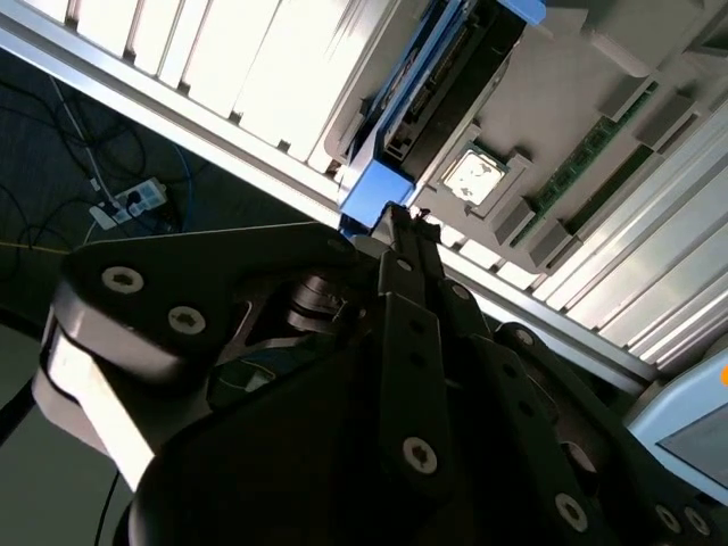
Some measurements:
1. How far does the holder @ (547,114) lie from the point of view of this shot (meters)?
around 0.306 m
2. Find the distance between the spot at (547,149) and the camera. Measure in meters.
around 0.319 m
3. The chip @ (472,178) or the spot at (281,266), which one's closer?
the spot at (281,266)
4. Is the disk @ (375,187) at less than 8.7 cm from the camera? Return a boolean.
false
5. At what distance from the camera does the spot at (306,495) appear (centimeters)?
around 6.0 cm
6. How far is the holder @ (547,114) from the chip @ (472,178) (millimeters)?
around 65 mm
